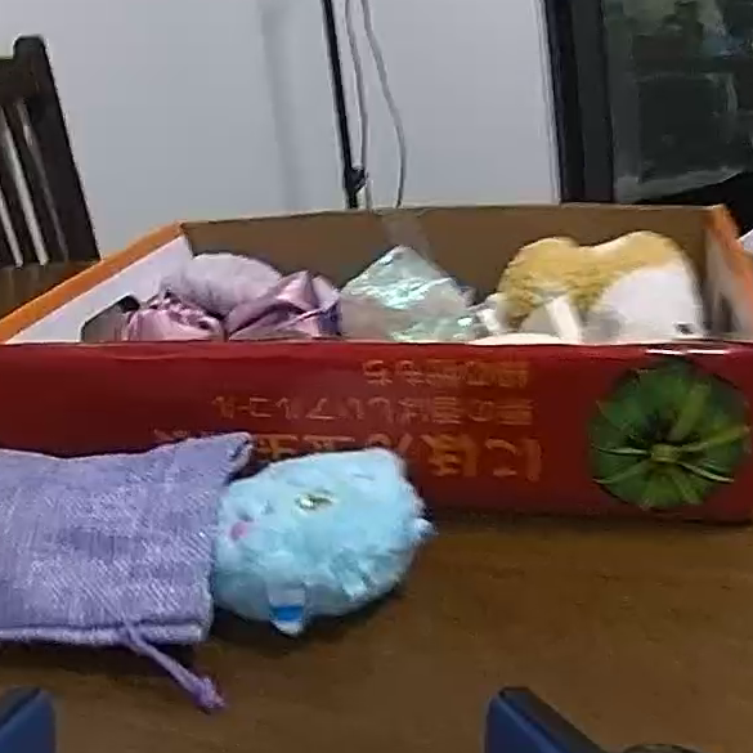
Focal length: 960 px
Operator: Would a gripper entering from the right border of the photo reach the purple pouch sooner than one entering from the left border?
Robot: no
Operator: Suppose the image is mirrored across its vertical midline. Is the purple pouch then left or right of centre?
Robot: right
